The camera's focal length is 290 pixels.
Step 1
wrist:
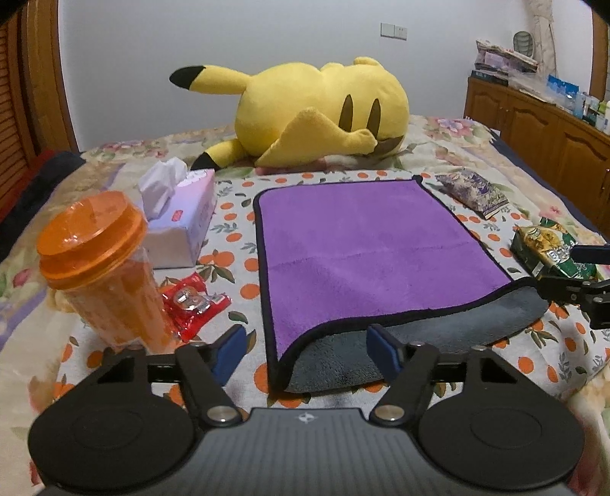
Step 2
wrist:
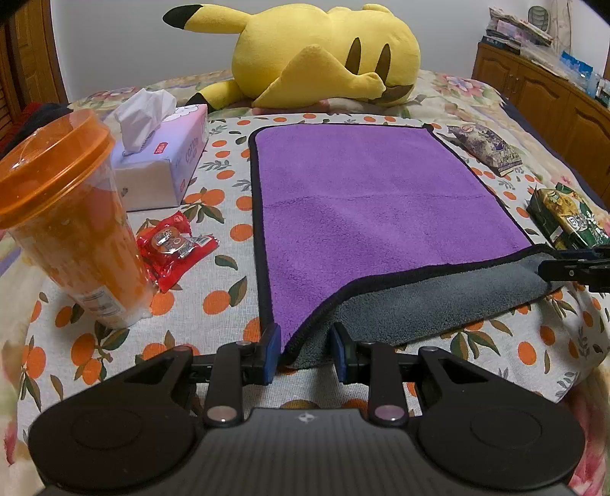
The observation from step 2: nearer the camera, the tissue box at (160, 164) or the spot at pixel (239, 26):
The tissue box at (160, 164).
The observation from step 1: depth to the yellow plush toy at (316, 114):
437 millimeters.
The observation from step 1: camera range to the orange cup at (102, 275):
128 millimeters.
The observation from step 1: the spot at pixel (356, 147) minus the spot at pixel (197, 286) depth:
246 millimeters.
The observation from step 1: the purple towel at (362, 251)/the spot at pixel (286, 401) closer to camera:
The spot at pixel (286, 401).
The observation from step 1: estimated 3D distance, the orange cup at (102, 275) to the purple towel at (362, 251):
266 millimeters.
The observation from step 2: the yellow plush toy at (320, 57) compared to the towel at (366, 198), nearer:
The towel.
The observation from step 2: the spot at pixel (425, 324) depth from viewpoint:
173 millimeters.
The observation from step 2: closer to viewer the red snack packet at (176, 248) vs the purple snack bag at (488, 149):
The red snack packet.
